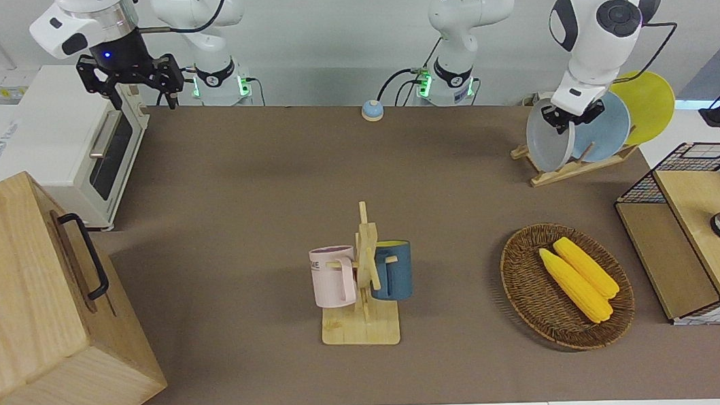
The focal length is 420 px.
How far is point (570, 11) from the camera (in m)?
0.770
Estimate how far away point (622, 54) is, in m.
0.725
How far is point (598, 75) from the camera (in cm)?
77.7
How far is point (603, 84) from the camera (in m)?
0.793
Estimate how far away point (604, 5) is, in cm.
71.1
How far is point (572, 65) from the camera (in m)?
0.812
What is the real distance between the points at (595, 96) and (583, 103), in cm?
2.6
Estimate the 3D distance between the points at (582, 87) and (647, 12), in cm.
16.2
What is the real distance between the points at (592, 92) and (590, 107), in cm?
7.7
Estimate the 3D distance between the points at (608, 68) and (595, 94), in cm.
6.2
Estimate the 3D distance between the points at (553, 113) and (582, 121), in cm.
8.4
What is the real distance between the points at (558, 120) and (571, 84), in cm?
16.7
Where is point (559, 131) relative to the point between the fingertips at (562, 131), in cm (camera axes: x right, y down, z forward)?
-1.3, 0.3, -1.0
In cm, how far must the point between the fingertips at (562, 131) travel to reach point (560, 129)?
2.3
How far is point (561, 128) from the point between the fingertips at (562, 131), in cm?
2.8
